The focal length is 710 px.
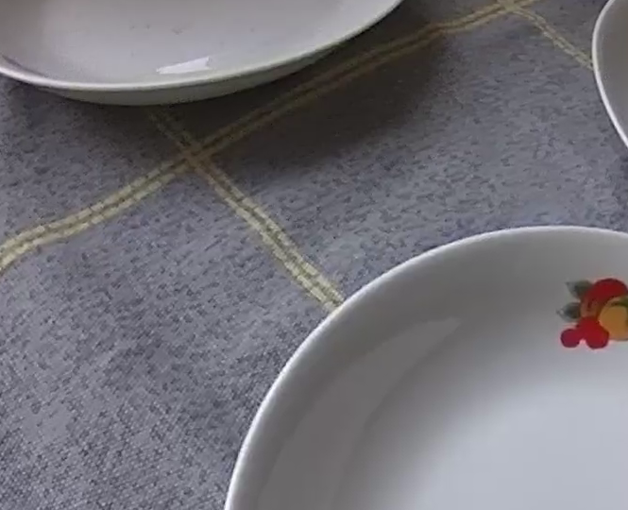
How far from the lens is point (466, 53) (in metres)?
0.260

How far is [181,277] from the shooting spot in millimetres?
195

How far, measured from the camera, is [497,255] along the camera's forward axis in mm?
163

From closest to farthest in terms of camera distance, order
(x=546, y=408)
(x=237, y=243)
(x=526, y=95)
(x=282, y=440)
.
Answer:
(x=282, y=440) → (x=546, y=408) → (x=237, y=243) → (x=526, y=95)

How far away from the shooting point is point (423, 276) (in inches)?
6.22

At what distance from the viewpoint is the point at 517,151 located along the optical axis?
0.762 feet

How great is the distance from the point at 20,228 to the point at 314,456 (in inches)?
4.62

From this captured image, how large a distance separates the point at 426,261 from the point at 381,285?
0.013 meters

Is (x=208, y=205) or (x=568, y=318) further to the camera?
(x=208, y=205)

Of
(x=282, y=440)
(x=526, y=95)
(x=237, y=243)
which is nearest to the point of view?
(x=282, y=440)

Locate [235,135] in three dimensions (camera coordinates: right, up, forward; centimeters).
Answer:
(-2.6, 3.9, 22.7)

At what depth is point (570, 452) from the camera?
160 millimetres

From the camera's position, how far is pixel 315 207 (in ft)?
0.696

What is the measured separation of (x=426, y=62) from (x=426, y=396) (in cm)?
14.2

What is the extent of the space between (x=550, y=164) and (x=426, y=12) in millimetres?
88

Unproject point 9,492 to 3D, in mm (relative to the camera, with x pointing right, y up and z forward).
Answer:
(-79, -55, 158)

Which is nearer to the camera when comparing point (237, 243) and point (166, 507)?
point (166, 507)

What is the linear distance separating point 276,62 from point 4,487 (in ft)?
0.447

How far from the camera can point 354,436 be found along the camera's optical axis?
150 mm

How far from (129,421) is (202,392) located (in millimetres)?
20

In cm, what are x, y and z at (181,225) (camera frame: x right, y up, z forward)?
(-3.9, 0.9, 20.7)

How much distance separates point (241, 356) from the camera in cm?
18.2

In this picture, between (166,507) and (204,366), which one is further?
(204,366)
